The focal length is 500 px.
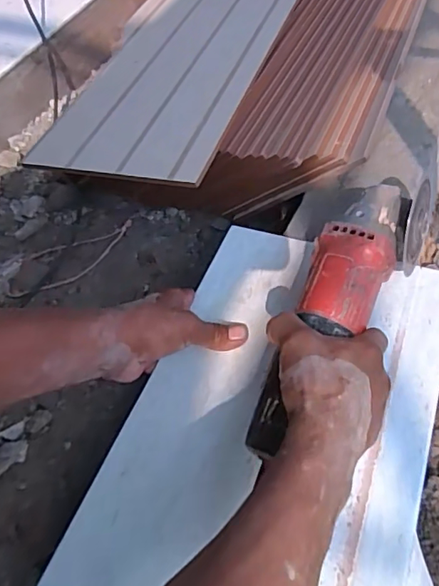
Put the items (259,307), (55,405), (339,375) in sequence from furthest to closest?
1. (55,405)
2. (259,307)
3. (339,375)

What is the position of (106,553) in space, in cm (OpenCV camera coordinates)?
(-7.3, 17.9, 44.5)

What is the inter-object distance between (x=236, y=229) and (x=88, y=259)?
25.2cm

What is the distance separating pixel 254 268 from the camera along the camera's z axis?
0.536m

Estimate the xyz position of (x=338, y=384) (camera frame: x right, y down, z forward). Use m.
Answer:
(0.080, 0.057, 0.343)

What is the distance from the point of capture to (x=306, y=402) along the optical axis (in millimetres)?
335

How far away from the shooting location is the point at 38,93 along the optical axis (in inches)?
34.86

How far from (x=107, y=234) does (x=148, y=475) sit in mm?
377

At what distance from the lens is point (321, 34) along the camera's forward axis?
644 millimetres

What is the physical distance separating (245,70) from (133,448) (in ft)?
1.485

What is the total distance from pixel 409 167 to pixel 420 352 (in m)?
0.234

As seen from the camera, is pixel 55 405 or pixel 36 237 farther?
pixel 36 237

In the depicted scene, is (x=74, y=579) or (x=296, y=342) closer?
(x=296, y=342)

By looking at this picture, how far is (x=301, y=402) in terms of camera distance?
0.338 metres

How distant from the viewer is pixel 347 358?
35.9 centimetres

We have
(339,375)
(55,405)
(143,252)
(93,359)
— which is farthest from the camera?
(143,252)

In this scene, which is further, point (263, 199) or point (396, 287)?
point (263, 199)

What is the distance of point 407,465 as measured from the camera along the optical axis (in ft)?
1.338

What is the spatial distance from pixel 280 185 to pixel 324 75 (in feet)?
0.527

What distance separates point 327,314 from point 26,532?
363mm

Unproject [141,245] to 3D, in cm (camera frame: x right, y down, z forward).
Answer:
(-10.1, -7.2, 72.6)

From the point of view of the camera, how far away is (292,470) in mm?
301

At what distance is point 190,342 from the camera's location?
47.0 centimetres
